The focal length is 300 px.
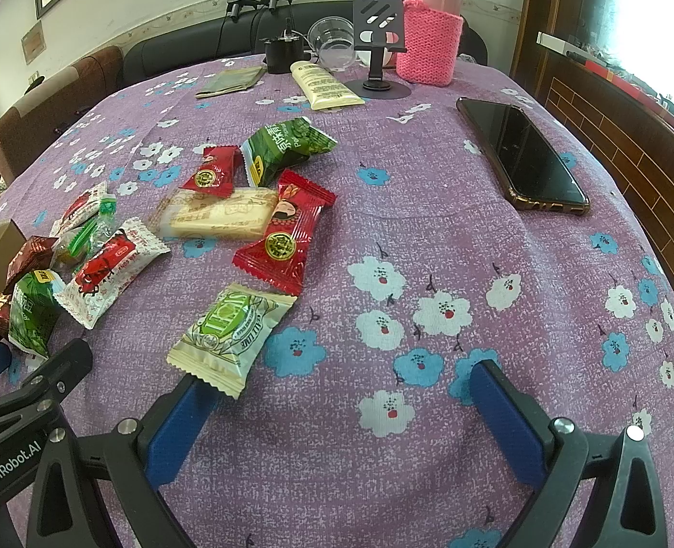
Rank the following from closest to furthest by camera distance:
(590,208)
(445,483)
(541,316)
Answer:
(445,483) → (541,316) → (590,208)

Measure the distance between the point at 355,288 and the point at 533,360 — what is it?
86 millimetres

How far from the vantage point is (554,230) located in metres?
0.15

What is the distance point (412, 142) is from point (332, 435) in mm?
202

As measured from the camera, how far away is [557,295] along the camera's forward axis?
0.12 meters

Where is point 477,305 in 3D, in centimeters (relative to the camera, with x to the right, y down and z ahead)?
(6.5, 1.5, 12.5)

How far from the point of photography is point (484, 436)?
90 mm

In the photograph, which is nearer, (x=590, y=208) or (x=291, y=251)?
(x=291, y=251)

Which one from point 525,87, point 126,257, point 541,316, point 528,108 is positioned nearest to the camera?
point 541,316

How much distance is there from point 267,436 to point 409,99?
31.3 cm

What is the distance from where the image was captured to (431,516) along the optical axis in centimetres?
7.4

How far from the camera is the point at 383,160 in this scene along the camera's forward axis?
0.19 meters

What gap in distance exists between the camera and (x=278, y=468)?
0.288 ft

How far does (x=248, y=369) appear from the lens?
0.332 ft

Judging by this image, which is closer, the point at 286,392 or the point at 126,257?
the point at 286,392

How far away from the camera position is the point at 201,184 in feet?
0.53

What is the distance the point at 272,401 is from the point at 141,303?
0.297 ft

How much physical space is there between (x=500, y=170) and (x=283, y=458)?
0.696 feet

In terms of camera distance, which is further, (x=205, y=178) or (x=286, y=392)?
(x=205, y=178)

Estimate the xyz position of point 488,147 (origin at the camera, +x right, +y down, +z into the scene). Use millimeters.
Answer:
(115, -97, 191)

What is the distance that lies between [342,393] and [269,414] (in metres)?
0.03

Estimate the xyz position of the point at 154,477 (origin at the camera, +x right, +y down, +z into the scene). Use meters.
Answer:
(-0.048, 0.052, 0.052)

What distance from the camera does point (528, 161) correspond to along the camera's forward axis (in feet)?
0.59
